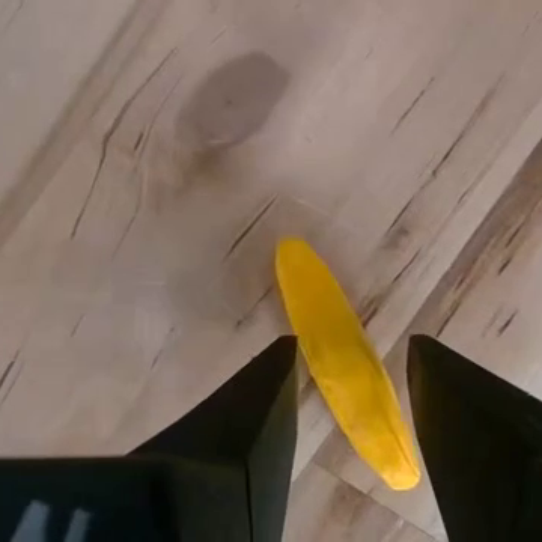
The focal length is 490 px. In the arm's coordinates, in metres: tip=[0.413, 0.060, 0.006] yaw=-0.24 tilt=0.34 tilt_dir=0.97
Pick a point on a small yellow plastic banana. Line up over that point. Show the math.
Small yellow plastic banana: pixel (353, 381)
Where the gripper would land: (358, 351)
Error right in the image ≈ -0.001 m
Error up in the image ≈ -0.007 m
Image right, in the arm's axes = (cos(yaw), sin(yaw)) = (cos(-0.24), sin(-0.24)) = (0.971, -0.238)
Image up, in the arm's axes = (-sin(yaw), cos(yaw)) = (0.238, 0.971)
Move = error right · image right + error up · image up = -0.001 · (0.971, -0.238) + (-0.007) · (0.238, 0.971) = (-0.003, -0.007) m
Goal = tip + move = (0.413, 0.060) + (-0.003, -0.007) = (0.410, 0.053) m
Distance to move = √((-0.003)² + (-0.007)²) = 0.008 m
Lined up before moving (within 0.02 m)? 0.008 < 0.02, so yes
